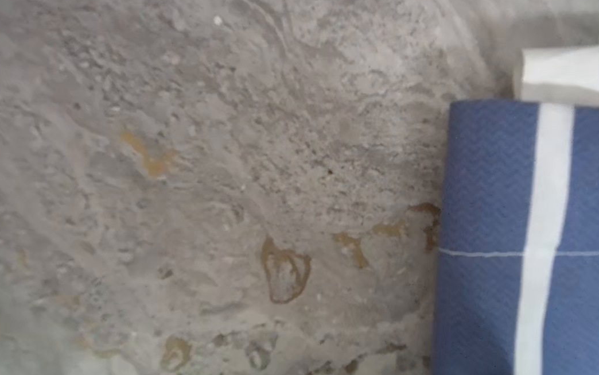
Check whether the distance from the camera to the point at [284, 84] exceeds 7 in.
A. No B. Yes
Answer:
A
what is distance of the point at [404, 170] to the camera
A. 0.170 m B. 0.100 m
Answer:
B
